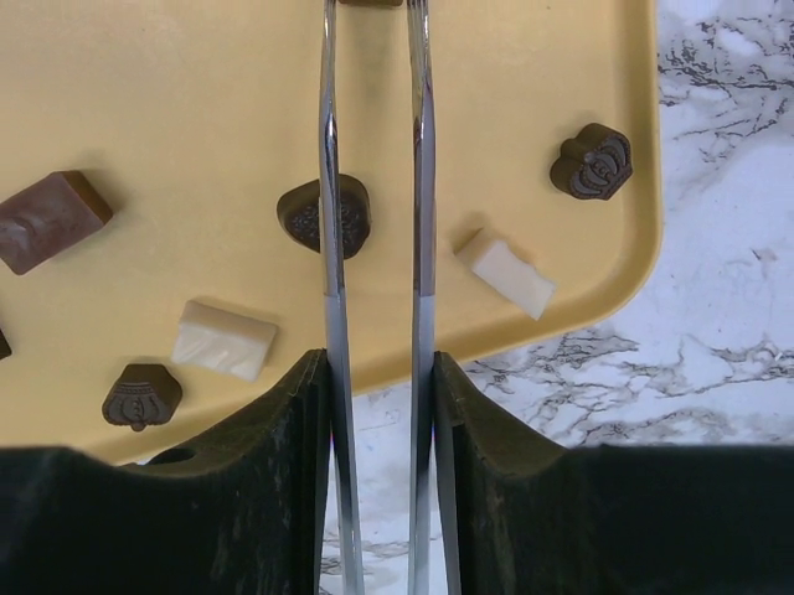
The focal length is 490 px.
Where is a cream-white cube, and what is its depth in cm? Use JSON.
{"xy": [225, 341], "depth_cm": 18.2}
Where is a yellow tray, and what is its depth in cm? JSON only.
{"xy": [180, 102], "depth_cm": 15.9}
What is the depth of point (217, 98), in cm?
16.0
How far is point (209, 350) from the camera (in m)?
0.182
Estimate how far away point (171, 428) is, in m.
0.208
